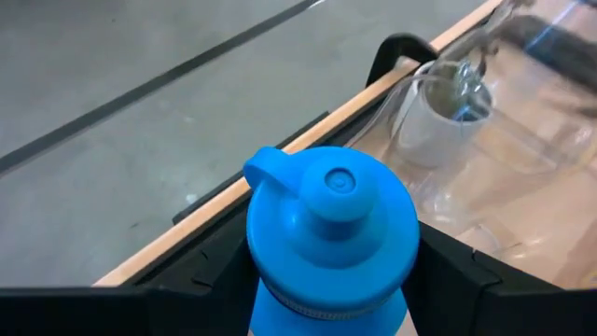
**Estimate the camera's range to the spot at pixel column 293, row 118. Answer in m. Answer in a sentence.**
The image puts the spot at pixel column 293, row 118 at a depth of 1.4 metres.

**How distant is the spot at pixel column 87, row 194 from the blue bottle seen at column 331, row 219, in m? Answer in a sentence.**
The straight-line distance between the blue bottle seen at column 331, row 219 and the spot at pixel column 87, row 194 is 1.4 metres.

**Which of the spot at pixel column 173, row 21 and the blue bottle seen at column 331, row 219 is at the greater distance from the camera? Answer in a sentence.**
Between the spot at pixel column 173, row 21 and the blue bottle seen at column 331, row 219, the one lying at greater depth is the spot at pixel column 173, row 21.

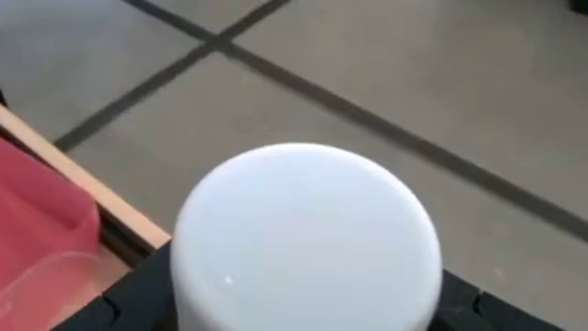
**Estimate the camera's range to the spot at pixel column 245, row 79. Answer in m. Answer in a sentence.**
The image puts the spot at pixel column 245, row 79 at a depth of 1.9 metres.

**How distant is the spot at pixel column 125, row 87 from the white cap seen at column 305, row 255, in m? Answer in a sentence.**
The straight-line distance between the white cap seen at column 305, row 255 and the spot at pixel column 125, row 87 is 1.9 metres.

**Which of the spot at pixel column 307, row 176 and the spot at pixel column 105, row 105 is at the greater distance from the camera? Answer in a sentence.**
Between the spot at pixel column 307, row 176 and the spot at pixel column 105, row 105, the one lying at greater depth is the spot at pixel column 105, row 105.

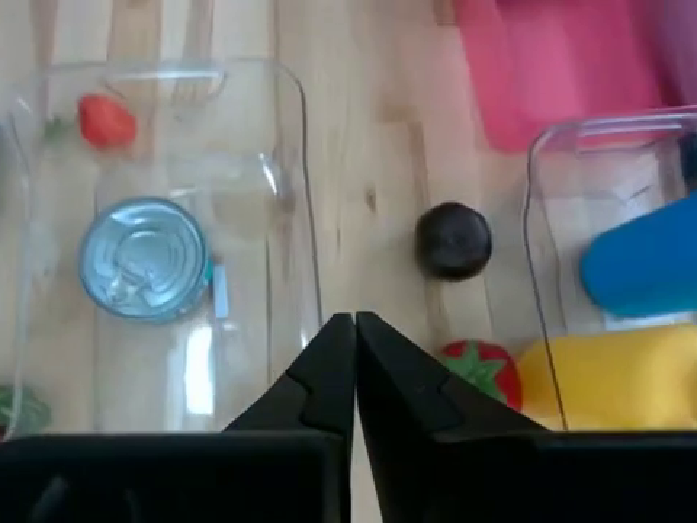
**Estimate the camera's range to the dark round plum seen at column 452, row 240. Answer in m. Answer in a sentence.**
The image puts the dark round plum seen at column 452, row 240 at a depth of 0.3 metres.

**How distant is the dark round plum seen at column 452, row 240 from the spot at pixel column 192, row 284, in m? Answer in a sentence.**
The straight-line distance between the spot at pixel column 192, row 284 and the dark round plum seen at column 452, row 240 is 0.2 metres.

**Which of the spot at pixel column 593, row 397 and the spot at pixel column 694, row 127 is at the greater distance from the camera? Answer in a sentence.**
Between the spot at pixel column 593, row 397 and the spot at pixel column 694, row 127, the one lying at greater depth is the spot at pixel column 694, row 127.

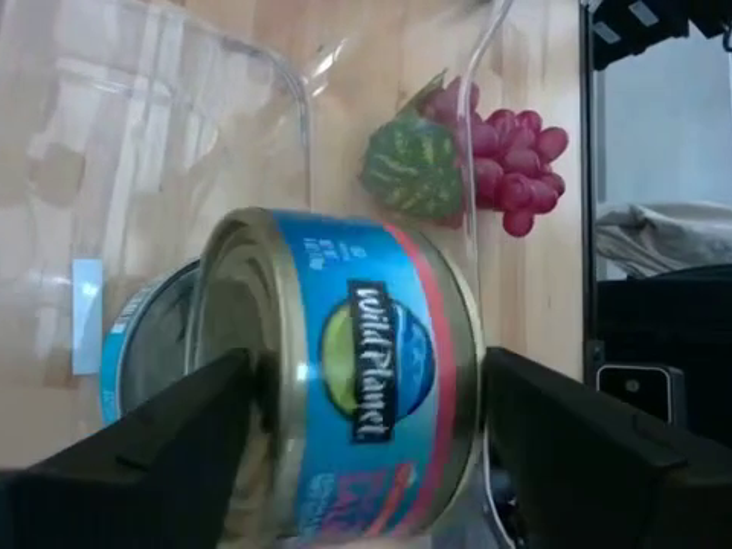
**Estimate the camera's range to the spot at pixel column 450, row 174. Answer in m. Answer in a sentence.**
The image puts the spot at pixel column 450, row 174 at a depth of 0.2 metres.

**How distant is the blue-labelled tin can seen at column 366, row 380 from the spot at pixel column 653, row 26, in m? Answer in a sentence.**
The straight-line distance between the spot at pixel column 653, row 26 and the blue-labelled tin can seen at column 366, row 380 is 0.6 metres.

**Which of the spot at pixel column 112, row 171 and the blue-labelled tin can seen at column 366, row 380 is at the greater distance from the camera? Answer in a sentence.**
Between the spot at pixel column 112, row 171 and the blue-labelled tin can seen at column 366, row 380, the one lying at greater depth is the spot at pixel column 112, row 171.

